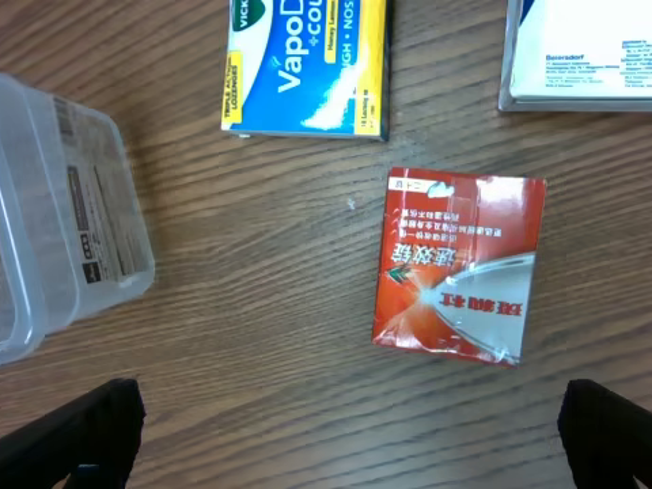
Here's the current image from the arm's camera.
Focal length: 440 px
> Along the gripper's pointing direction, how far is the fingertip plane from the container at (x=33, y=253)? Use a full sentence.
The forward distance from the fingertips along the gripper's axis to the container at (x=33, y=253) is 7.9 cm.
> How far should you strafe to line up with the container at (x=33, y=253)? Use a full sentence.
The TCP must translate sideways to align with the container at (x=33, y=253), by 12.1 cm to the left.
